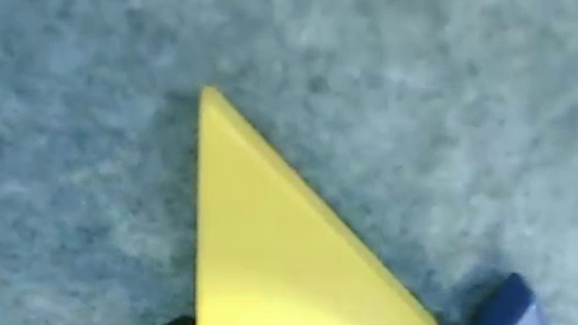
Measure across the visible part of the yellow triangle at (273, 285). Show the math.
Real size ≈ 3.8 cm
Opposite edges: (196, 284), (402, 287)
Size in the image = √((402 − 196)² + (287 − 284)²) = 206 px
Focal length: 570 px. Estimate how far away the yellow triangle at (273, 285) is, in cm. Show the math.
Distance from the camera = focal length × real size ÷ size in the image = 570 × 3.8 ÷ 206 = 10.5 cm
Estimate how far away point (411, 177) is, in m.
0.101
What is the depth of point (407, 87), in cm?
9.2
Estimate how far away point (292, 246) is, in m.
0.098
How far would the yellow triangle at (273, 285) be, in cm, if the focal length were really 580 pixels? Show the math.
Distance from the camera = focal length × real size ÷ size in the image = 580 × 3.8 ÷ 206 = 10.7 cm
